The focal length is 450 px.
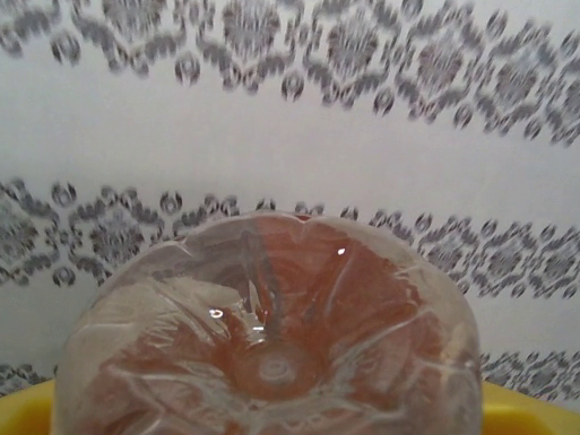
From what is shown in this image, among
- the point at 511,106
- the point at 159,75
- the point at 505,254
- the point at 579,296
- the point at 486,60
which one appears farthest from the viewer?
the point at 579,296

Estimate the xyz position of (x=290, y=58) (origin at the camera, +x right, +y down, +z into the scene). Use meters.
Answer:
(0.000, -0.089, 0.248)

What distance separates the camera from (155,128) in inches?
9.62

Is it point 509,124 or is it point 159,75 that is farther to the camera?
point 509,124

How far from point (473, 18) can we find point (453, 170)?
0.10 metres

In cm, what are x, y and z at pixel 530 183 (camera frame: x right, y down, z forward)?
(18.0, -2.5, 33.7)

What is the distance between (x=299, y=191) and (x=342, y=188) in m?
0.03

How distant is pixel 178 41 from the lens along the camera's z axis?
8.98 inches

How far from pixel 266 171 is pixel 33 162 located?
0.13 meters

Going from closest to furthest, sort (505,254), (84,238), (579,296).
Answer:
(84,238), (505,254), (579,296)

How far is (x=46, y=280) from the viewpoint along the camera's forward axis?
0.873 feet

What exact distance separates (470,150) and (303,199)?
0.12m

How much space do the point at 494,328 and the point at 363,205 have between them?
0.648 ft

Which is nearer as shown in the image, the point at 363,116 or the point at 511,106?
the point at 363,116

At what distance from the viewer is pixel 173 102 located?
0.24 meters

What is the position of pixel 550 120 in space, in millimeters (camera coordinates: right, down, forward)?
(182, -68, 316)

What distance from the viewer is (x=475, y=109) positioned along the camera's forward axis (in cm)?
29.5

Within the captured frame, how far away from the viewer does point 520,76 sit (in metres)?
0.29

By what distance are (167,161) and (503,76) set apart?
21.9 cm

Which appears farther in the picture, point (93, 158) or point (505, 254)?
point (505, 254)

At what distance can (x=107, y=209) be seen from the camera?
0.26m

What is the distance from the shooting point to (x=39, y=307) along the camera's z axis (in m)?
0.27

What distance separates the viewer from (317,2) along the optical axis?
0.784ft
